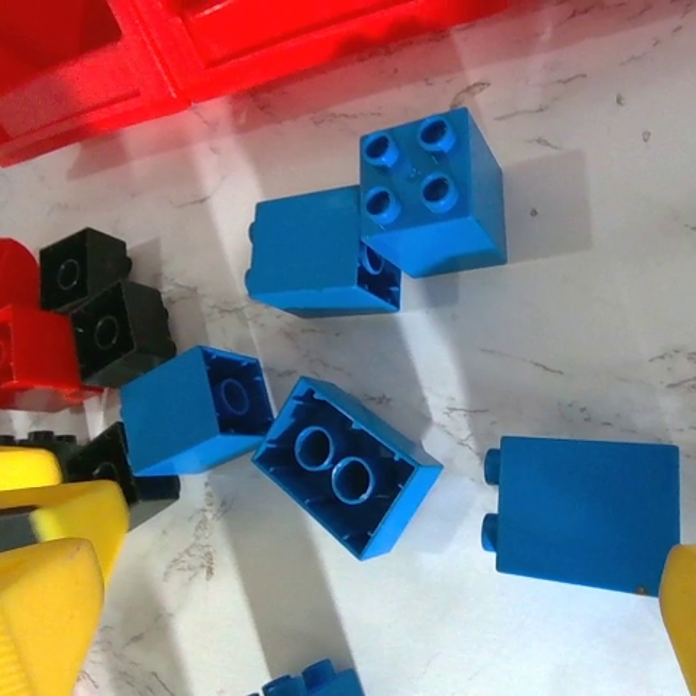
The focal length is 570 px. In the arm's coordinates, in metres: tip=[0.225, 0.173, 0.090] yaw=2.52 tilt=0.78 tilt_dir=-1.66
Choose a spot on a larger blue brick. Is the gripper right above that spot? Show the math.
Larger blue brick: at (586, 515)
Where the gripper would land: (475, 544)
Gap right in the picture: about 0.026 m
Gap up in the picture: about 0.008 m
Picture right, in the arm's axes = (cos(yaw), sin(yaw)) = (cos(2.52), sin(2.52)) = (-0.813, 0.582)
Picture up, in the arm's axes = (-sin(yaw), cos(yaw)) = (-0.582, -0.813)
Move = gap right * picture right + gap up * picture up = 0.026 * (-0.813, 0.582) + 0.008 * (-0.582, -0.813) = (-0.026, 0.009) m
Goal = tip + move = (0.225, 0.173) + (-0.026, 0.009) = (0.199, 0.182) m
Length of the move = sqrt((-0.026)^2 + 0.009^2) = 0.028 m
Lined up (within 0.02 m)? 0.028 >= 0.02, so no
